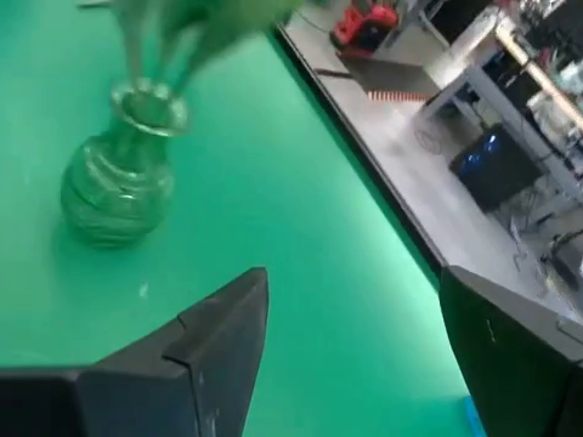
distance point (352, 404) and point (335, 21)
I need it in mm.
My estimate is 3605 millimetres.
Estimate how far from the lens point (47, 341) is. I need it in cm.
About 27.0 centimetres.
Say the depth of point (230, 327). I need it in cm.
Point (230, 327) sits about 7.0 centimetres away.
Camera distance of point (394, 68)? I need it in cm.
It's 347.5 centimetres away.
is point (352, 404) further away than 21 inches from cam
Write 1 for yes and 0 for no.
0
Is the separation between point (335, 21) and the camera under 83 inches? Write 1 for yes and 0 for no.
0
